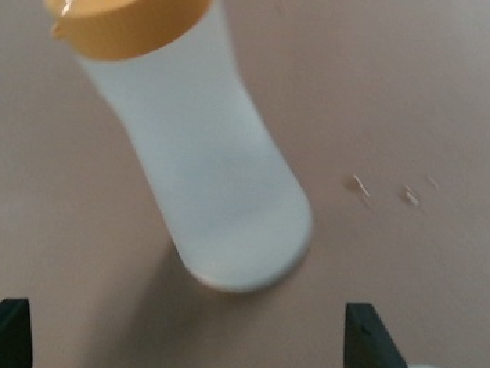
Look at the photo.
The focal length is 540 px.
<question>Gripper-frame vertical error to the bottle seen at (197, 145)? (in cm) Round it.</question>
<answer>Up by 5cm.</answer>
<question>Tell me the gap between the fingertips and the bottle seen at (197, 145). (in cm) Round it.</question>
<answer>5cm.</answer>
